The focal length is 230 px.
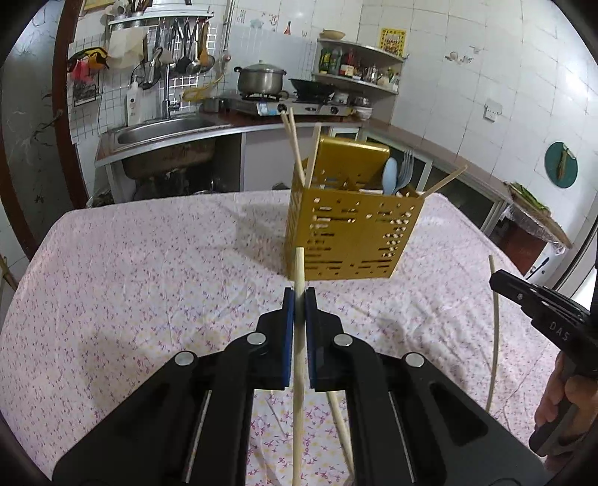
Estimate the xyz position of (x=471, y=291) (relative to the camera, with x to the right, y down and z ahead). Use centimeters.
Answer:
(29.5, 9.0, 30.6)

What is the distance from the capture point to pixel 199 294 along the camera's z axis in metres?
0.250

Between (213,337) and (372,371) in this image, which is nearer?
(372,371)

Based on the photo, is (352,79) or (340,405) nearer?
(340,405)

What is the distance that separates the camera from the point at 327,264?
283 millimetres

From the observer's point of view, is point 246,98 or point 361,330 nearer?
point 361,330

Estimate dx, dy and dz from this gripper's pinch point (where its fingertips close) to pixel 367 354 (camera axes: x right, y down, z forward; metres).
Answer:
(0.024, 0.005, -0.061)

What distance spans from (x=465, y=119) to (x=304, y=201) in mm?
1862

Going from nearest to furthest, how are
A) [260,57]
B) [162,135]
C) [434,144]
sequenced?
[162,135], [260,57], [434,144]

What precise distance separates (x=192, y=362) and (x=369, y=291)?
0.258 m

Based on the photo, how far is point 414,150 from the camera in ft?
3.956

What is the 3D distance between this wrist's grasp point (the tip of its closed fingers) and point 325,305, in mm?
142

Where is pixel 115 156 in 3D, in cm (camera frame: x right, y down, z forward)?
(-61.1, -27.2, 55.3)

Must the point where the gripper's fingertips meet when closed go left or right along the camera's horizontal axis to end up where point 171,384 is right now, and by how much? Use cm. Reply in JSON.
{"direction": "left", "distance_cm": 3.9}

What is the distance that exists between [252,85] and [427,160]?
106.5 centimetres

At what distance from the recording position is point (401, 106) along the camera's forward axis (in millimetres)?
1603

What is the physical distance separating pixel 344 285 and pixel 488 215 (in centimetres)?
125.6

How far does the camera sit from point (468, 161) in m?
1.330

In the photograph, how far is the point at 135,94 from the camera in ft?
2.576

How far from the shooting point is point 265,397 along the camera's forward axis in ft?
0.568

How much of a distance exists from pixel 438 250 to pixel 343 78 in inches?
65.42

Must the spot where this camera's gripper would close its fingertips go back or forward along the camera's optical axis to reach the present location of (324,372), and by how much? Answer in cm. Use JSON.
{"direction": "back", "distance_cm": 6.5}

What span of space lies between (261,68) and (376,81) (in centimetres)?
105.8

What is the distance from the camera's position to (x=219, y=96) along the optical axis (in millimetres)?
1142

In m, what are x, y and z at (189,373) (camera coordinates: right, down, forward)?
(-0.035, 0.043, 0.059)

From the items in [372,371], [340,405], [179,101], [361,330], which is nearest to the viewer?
[372,371]

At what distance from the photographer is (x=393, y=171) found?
28.6 centimetres
